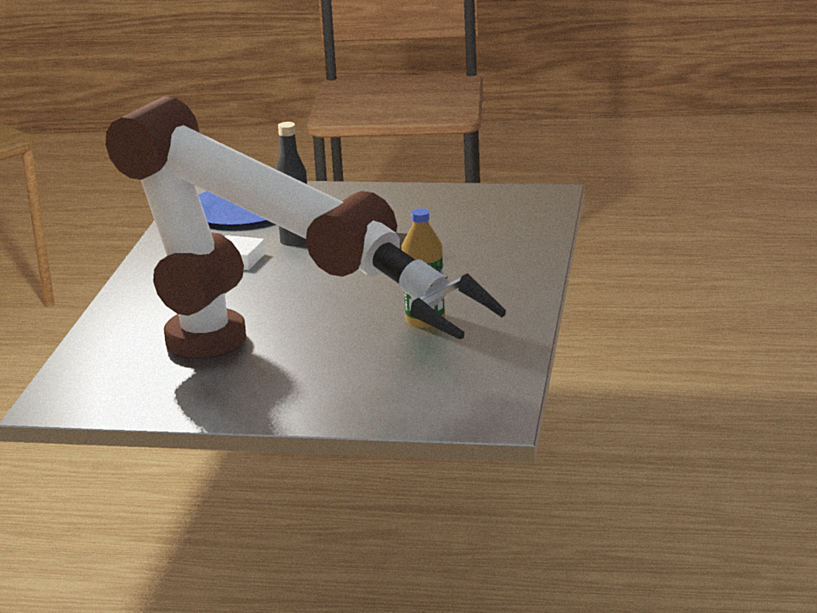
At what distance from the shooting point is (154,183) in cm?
280.4

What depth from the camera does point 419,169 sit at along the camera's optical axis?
5.387 metres

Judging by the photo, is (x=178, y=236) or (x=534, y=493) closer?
(x=178, y=236)

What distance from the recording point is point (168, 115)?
109.92 inches

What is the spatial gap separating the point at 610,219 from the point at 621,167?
42.7 cm

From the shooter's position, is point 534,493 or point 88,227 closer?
point 534,493

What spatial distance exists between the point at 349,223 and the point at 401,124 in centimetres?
167.6

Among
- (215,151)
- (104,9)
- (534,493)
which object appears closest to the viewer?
(215,151)

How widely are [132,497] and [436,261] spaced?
1096 mm

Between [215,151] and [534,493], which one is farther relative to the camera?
[534,493]

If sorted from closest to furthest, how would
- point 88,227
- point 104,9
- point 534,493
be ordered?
1. point 534,493
2. point 88,227
3. point 104,9

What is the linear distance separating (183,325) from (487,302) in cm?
54.0

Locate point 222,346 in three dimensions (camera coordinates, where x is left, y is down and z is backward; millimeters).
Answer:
(307, 65, -2877)

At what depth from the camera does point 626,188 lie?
16.916 feet

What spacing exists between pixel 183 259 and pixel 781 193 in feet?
8.805

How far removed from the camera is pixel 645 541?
3.424 m

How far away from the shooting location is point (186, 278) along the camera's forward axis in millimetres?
2827

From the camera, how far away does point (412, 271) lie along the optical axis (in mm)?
2694

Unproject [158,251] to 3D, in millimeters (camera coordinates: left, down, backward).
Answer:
(474, -103, -3306)

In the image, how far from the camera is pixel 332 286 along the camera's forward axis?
311.9 cm

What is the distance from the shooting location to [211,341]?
286.6 centimetres

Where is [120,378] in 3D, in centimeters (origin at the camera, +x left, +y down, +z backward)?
(46.6, 11.7, -282.7)

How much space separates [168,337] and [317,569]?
2.338ft
